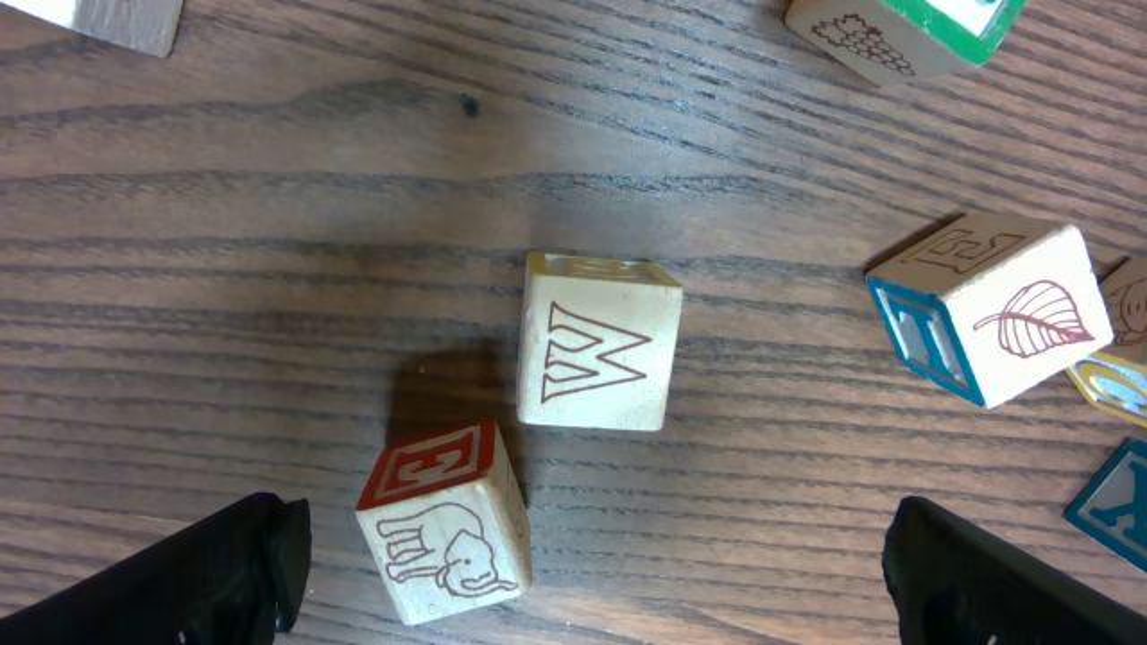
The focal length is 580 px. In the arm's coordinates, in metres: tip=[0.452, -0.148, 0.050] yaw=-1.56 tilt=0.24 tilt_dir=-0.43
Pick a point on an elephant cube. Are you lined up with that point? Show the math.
Elephant cube: at (445, 527)
Spot straight below the gripper: (550, 406)
Error right in the image ≈ -0.023 m
Error up in the image ≈ -0.014 m
Image right, in the arm's axes = (cos(yaw), sin(yaw)) = (cos(-1.56), sin(-1.56)) = (0.011, -1.000)
Image up, in the arm's axes = (-sin(yaw), cos(yaw)) = (1.000, 0.011)
Move = error right × image right + error up × image up = -0.023 × (0.011, -1.000) + (-0.014) × (1.000, 0.011) = (-0.014, 0.023) m
Target = tip + move = (0.452, -0.148) + (-0.014, 0.023) = (0.438, -0.125) m
Length of the move = √((-0.014)² + 0.023²) = 0.027 m
Lined up (within 0.02 m)? 0.027 ≥ 0.02, so no
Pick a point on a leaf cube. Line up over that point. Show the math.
Leaf cube: at (986, 309)
Spot straight below the gripper: (550, 406)
Error right in the image ≈ 0.087 m
Error up in the image ≈ 0.031 m
Image right, in the arm's axes = (cos(yaw), sin(yaw)) = (cos(-1.56), sin(-1.56)) = (0.011, -1.000)
Image up, in the arm's axes = (-sin(yaw), cos(yaw)) = (1.000, 0.011)
Move = error right × image right + error up × image up = 0.087 × (0.011, -1.000) + 0.031 × (1.000, 0.011) = (0.032, -0.087) m
Target = tip + move = (0.452, -0.148) + (0.032, -0.087) = (0.484, -0.235) m
Length of the move = √(0.032² + (-0.087)²) = 0.093 m
Lined up before moving (within 0.02 m)? 0.093 ≥ 0.02, so no
